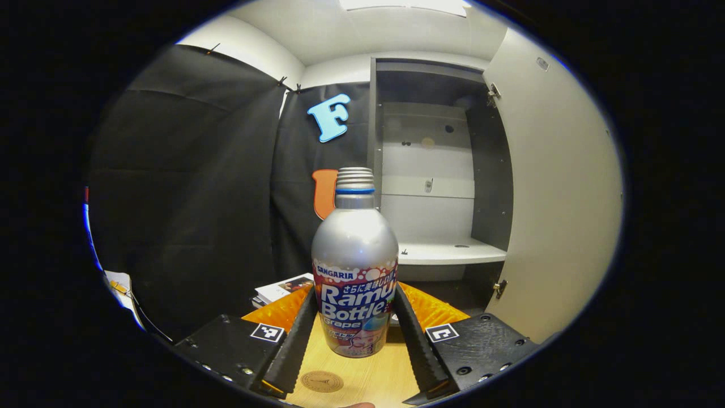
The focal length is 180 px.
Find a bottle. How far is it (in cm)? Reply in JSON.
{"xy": [353, 241], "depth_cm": 9.9}
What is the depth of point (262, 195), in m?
0.791
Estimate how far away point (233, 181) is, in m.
0.643
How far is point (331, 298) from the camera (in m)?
0.103
